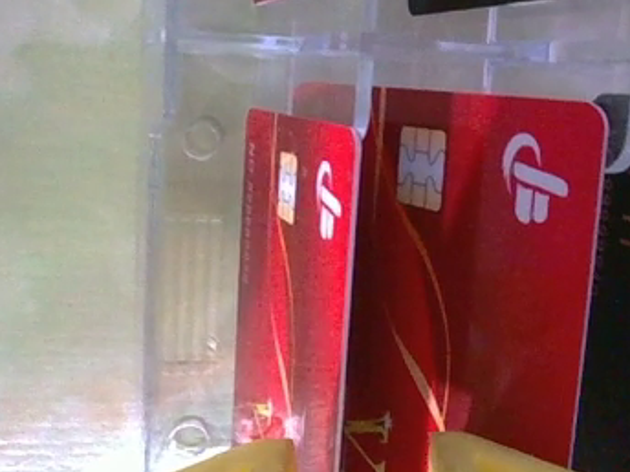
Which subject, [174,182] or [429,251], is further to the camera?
[174,182]

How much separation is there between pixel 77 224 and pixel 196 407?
0.147 ft

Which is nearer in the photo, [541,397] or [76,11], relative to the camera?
[541,397]

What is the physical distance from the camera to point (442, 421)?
98 millimetres

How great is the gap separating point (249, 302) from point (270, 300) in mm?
14

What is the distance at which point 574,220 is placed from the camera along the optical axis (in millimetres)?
79

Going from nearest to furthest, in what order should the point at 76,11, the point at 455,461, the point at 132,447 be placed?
1. the point at 455,461
2. the point at 76,11
3. the point at 132,447

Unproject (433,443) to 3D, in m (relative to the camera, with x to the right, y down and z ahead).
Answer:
(0.014, 0.025, 0.088)

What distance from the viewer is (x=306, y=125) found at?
104 millimetres

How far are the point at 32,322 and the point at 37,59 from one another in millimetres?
51

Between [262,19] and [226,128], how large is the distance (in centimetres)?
2.2

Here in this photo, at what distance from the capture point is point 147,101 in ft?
0.449

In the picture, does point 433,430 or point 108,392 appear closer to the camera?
point 433,430

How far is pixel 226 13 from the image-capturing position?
0.441ft

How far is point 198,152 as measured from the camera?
14.0 centimetres

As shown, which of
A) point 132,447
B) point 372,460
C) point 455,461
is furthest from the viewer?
point 132,447

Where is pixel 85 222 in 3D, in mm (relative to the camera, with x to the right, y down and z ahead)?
(-44, -3, 140)

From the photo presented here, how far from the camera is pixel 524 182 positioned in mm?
83

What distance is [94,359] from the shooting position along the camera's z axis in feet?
0.481

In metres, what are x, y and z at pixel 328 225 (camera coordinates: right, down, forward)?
(0.002, -0.001, 0.096)

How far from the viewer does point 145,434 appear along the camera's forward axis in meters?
0.152

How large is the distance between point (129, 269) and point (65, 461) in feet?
0.139

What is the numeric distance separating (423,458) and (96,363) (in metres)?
0.075
